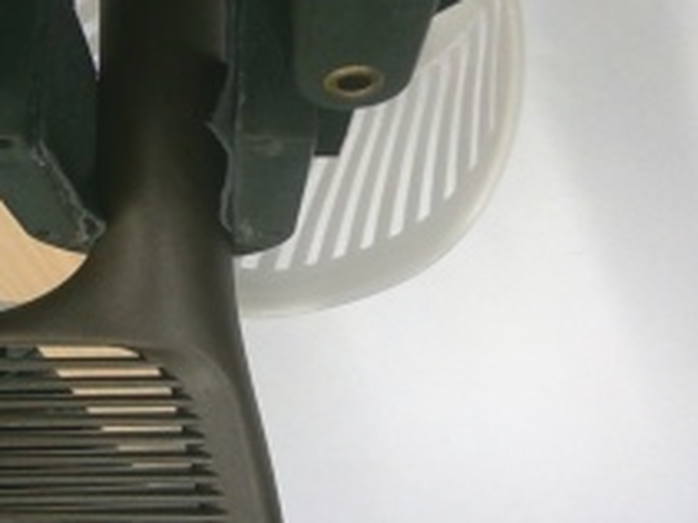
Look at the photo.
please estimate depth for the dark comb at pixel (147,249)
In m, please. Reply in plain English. The distance from the camera to the dark comb at pixel (147,249) is 0.082 meters.
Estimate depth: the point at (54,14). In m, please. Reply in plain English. The point at (54,14) sits 0.070 meters from the camera.
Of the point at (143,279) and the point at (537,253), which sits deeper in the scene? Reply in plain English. In terms of distance to the camera, between the point at (143,279) and the point at (537,253) the larger belongs to the point at (537,253).
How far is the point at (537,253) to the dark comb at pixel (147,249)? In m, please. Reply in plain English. distance from the point at (537,253) to the dark comb at pixel (147,249) is roughly 0.179 meters
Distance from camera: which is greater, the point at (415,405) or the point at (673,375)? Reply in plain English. Ranking the point at (415,405) and the point at (673,375) by depth, the farther comes out as the point at (415,405).
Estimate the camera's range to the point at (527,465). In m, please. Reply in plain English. The distance between the lens and the point at (527,465) is 0.306 meters.
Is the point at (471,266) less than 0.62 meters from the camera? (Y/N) Y
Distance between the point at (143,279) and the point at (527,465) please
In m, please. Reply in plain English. Measured in 3D, the distance from the point at (143,279) to the point at (527,465) is 0.256 meters.
